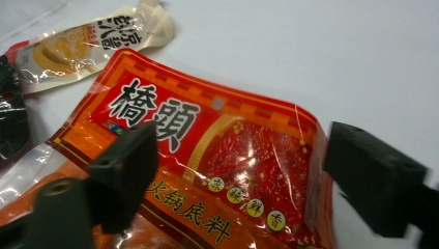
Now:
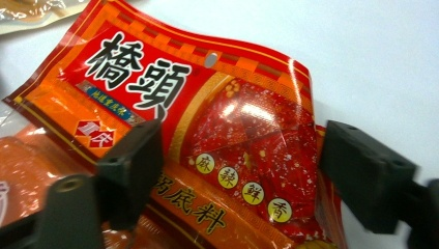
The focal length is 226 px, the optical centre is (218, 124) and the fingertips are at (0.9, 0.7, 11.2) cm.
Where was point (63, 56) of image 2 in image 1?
[91, 102]
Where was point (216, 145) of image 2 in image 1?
[227, 170]
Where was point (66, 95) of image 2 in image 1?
[95, 134]
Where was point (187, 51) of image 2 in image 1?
[195, 93]
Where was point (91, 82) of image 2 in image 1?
[114, 121]
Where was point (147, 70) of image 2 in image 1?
[160, 107]
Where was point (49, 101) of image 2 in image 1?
[81, 140]
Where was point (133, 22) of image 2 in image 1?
[146, 69]
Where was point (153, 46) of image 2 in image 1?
[164, 87]
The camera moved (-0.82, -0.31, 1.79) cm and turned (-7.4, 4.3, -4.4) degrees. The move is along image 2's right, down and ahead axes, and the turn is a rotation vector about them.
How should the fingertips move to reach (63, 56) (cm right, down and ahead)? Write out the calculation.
Match in image 1: (91, 102)
Lens distortion: small
Corrected for the turn = (91, 102) rotated by (7.4, -4.3, 4.4) degrees = (68, 59)
Disparity in x = 68 − 63 = 5 px, too small to triangulate
Depth ≈ 13.2 cm
Right of the camera = (x − centre x) × depth / focal length = (63 − 218) × 13.2 / 226 = -9.1 cm
Down from the camera = (y − centre y) × depth / focal length = (56 − 124) × 13.2 / 226 = -4.0 cm
From the fingertips = (right, down, depth) − fingertips = (-9.1, -4.0, 13.2) − (0.9, 0.7, 11.2) = (-10.0, -4.7, 2.0) cm
Between the fingers? no
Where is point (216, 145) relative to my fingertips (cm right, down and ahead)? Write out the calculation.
Match in image 1: (227, 170)
Lens distortion: small
Corrected for the turn = (227, 170) rotated by (7.4, -4.3, 4.4) degrees = (208, 140)
Disparity in x = 208 − 216 = -8 px, too small to triangulate
Depth ≈ 9.8 cm
Right of the camera = (x − centre x) × depth / focal length = (216 − 218) × 9.8 / 226 = -0.1 cm
Down from the camera = (y − centre y) × depth / focal length = (145 − 124) × 9.8 / 226 = 0.9 cm
From the fingertips = (right, down, depth) − fingertips = (-0.1, 0.9, 9.8) − (0.9, 0.7, 11.2) = (-1.0, 0.2, -1.4) cm
Between the fingers? yes
